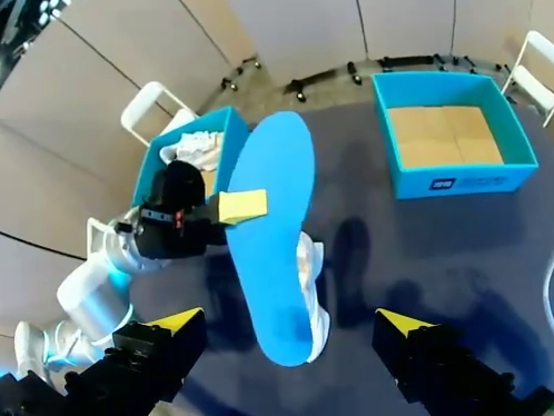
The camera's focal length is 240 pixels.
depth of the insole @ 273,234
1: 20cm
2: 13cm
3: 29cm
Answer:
1
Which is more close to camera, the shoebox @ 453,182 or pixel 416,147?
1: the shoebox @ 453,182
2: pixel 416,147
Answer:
1
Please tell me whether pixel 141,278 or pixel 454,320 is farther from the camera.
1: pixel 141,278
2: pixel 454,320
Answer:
1
